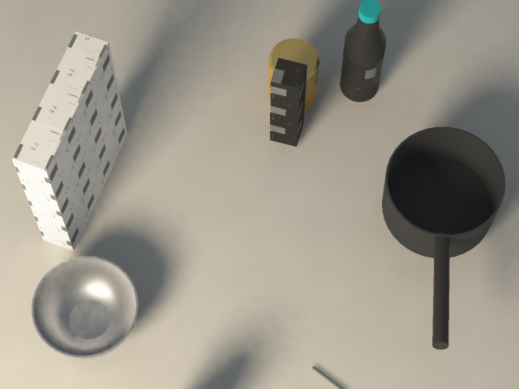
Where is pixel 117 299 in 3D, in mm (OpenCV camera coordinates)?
(-202, 150, 2035)

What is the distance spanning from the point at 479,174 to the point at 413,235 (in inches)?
6.68

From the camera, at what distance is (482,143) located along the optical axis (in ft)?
6.706

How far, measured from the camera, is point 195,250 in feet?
6.818

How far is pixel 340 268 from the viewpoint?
206.7 cm

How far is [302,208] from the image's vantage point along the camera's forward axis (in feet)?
6.902

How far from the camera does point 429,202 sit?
6.900ft

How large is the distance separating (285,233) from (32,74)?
46.7 cm

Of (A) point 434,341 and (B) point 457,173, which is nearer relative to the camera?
(A) point 434,341

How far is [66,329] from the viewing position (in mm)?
2026

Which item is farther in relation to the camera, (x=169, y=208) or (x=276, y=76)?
(x=169, y=208)

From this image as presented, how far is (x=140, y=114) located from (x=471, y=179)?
1.665 feet

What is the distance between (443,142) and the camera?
6.854 feet

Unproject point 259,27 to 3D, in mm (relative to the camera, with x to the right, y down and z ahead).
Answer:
(-1, -260, 2222)

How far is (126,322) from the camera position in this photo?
2012 mm

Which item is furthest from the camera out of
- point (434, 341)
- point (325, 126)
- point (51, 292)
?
point (325, 126)

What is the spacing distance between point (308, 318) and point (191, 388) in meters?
0.194
